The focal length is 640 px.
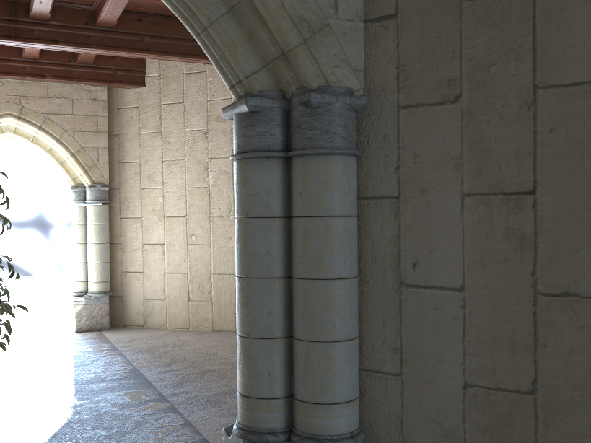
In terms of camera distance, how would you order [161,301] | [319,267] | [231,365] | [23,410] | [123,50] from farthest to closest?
1. [161,301]
2. [123,50]
3. [231,365]
4. [23,410]
5. [319,267]

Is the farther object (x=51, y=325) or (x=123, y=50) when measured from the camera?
(x=51, y=325)

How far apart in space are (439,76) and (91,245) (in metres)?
6.09

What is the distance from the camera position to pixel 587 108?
205cm

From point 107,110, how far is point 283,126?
604 cm

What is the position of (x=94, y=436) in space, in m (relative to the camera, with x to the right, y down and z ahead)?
(-1.20, 1.29, 3.75)

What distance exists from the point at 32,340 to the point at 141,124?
2828 millimetres

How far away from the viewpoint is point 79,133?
297 inches

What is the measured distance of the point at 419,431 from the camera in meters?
2.39

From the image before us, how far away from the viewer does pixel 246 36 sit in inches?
94.8

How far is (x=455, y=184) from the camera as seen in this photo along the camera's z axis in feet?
7.58

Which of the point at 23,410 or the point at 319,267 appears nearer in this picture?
the point at 319,267

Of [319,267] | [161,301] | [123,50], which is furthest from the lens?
[161,301]

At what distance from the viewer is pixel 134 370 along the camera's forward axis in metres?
5.49

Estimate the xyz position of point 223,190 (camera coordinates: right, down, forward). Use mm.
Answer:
(-839, -355, 7424)

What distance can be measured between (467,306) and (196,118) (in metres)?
5.74

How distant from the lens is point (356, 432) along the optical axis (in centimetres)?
240

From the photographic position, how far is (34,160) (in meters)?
9.06

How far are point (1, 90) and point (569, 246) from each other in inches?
267

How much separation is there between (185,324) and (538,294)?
593cm

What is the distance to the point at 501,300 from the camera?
7.25ft

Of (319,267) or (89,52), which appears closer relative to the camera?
(319,267)

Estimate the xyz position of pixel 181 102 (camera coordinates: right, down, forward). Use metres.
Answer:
(-1.35, -1.41, 7.60)
